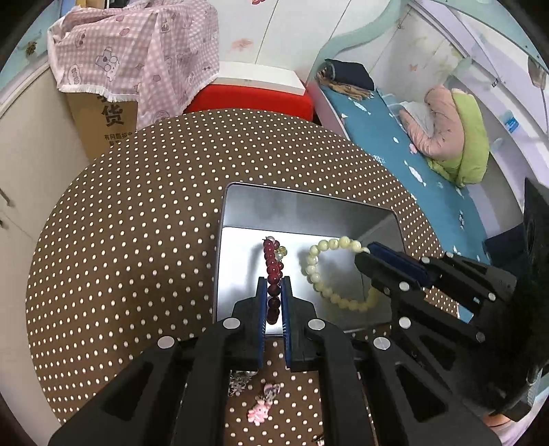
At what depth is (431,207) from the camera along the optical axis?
82.2 cm

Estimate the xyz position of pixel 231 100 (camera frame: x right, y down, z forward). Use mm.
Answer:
(-233, -689, 960)

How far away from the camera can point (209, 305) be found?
0.523ft

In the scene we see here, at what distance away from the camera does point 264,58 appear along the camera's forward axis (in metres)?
1.042

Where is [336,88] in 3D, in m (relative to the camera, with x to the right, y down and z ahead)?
(0.364, -0.841, 1.022)

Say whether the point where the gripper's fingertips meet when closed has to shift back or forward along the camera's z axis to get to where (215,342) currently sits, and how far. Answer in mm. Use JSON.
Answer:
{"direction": "back", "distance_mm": 63}

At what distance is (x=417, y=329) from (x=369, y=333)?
0.113m

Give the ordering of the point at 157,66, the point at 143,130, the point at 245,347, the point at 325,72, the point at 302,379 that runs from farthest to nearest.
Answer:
the point at 325,72 → the point at 157,66 → the point at 143,130 → the point at 302,379 → the point at 245,347

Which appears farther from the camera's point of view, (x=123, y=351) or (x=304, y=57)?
(x=304, y=57)

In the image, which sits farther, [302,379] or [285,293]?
[302,379]

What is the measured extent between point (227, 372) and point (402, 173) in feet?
3.446

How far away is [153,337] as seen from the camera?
0.133 meters

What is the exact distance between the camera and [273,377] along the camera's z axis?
0.474ft

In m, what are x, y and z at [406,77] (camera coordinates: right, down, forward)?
(1.025, -1.201, 1.101)

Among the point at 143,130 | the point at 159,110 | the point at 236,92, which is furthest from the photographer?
the point at 236,92

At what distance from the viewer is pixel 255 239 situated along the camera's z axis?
0.190 m

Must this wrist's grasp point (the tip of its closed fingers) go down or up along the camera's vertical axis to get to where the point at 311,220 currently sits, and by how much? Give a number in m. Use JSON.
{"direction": "up", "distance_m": 0.043}

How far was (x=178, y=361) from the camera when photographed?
60 millimetres

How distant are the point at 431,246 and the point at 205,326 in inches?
12.82

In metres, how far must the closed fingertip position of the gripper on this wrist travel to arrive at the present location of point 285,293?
0.028

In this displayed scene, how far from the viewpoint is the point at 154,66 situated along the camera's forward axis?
0.401 meters

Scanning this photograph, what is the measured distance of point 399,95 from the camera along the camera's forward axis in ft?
4.155

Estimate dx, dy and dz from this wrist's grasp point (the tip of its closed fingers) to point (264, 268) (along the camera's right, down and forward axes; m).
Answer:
(-0.010, -0.002, 0.049)

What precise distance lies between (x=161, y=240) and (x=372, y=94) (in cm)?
170.4

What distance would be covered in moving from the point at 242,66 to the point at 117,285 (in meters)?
1.366

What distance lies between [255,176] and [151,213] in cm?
11.7

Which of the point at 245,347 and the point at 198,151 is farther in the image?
the point at 198,151
